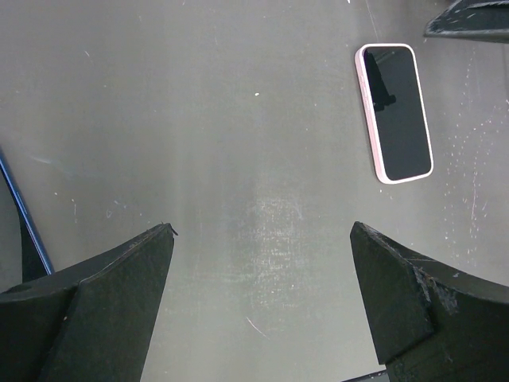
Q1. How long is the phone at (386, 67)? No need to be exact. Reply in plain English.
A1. Maybe 153 millimetres.

